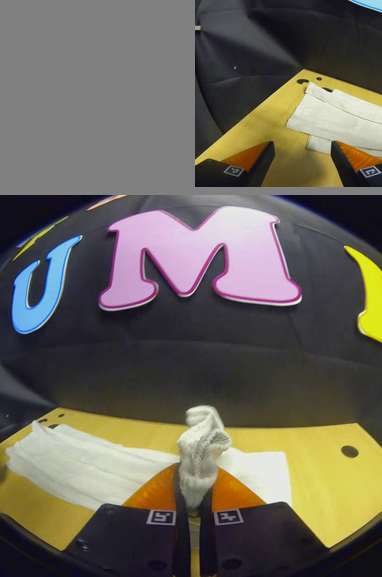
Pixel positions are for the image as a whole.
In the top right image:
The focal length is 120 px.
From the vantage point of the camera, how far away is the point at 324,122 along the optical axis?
28.3 centimetres

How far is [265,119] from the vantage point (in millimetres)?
283

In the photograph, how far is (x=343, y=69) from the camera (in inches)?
16.66

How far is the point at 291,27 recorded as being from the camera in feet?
1.24

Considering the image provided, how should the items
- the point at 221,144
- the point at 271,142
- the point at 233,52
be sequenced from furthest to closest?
the point at 233,52
the point at 221,144
the point at 271,142

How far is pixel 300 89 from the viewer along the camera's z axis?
40.3 cm

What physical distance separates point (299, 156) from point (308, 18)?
44.2 cm

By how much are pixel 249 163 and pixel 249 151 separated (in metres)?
0.03

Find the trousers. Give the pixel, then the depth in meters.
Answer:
(360, 125), 0.273 meters

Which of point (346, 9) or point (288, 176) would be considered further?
point (346, 9)

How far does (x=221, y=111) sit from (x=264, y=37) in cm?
45.4

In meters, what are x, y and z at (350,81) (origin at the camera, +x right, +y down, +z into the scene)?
(0.258, -0.056, 0.448)

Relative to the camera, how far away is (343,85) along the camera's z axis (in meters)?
0.44

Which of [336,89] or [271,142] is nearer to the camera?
[271,142]

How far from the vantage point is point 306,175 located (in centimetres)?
16.4

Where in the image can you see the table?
(274,132)

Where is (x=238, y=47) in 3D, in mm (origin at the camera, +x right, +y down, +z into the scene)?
(-216, -212, 436)

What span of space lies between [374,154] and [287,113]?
0.25 meters

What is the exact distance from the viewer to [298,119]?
286 millimetres
